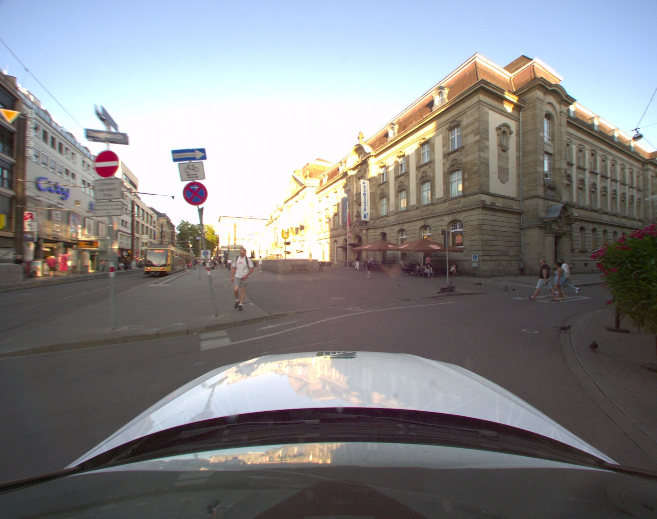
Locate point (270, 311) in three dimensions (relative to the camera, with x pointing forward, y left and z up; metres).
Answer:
(7.00, 1.79, -1.50)

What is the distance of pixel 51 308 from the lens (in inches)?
326

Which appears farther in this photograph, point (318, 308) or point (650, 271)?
point (318, 308)

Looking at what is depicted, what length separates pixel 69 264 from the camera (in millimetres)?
23554

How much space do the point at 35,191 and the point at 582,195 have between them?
2543 inches

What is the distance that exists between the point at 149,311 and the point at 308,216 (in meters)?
49.0

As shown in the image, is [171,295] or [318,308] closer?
[318,308]

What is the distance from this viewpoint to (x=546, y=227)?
78.0 ft

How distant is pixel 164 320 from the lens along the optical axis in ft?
19.3

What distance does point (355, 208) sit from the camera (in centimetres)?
4093

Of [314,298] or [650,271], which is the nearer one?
[650,271]

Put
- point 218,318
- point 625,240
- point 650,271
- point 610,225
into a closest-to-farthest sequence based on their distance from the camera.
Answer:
1. point 650,271
2. point 625,240
3. point 218,318
4. point 610,225

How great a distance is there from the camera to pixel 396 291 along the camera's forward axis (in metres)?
12.2

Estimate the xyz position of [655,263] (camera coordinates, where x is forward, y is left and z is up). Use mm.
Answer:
(2706, -3545, -54)

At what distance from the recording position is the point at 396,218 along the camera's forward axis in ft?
105

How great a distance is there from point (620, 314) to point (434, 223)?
24.7 m

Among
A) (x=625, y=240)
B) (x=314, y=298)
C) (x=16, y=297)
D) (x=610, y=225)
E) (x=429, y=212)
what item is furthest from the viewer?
(x=610, y=225)

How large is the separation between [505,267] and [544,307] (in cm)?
1743

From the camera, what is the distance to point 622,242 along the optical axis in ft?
10.5

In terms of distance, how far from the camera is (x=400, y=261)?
2782 centimetres

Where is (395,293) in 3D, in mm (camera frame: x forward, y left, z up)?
(11354, -2897, -1601)

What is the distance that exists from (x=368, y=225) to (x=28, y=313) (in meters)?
33.2

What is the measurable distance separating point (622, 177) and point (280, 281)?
4976 centimetres
